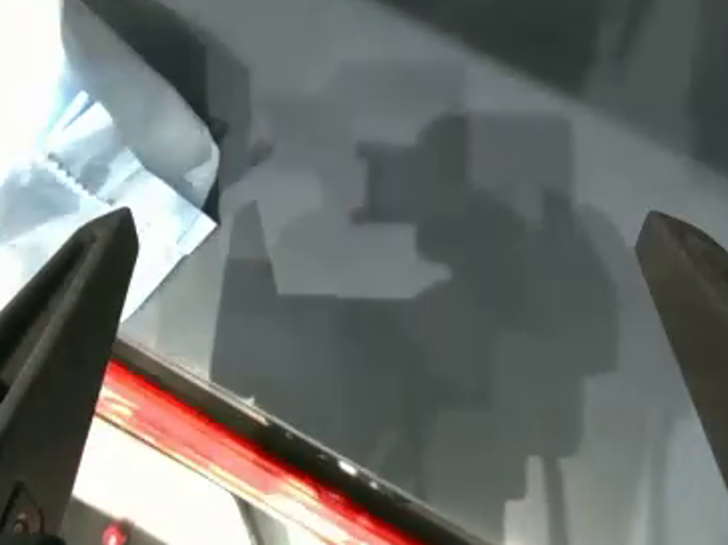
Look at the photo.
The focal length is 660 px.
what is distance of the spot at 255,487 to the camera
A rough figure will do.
0.19 m
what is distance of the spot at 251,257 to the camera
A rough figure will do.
0.20 m
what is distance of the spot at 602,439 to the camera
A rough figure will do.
0.19 m
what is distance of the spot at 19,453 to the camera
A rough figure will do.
0.08 m
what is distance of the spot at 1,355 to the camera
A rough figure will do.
0.08 m
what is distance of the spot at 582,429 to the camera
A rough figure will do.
0.19 m
